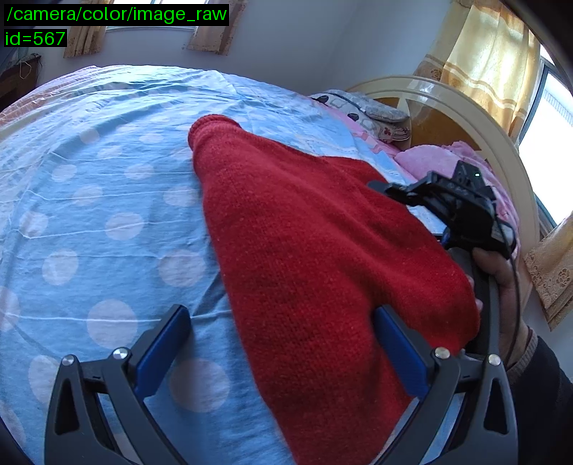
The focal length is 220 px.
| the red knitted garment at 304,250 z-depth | 0.102 m. |
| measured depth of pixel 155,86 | 0.347 m. |
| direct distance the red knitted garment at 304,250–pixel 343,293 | 0.027 m. |
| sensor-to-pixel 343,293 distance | 0.097 m. |
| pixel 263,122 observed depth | 0.346 m. |
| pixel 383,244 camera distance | 0.146 m. |
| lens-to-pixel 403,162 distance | 0.599 m. |
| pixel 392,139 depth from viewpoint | 0.883 m. |
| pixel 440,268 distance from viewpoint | 0.137 m. |
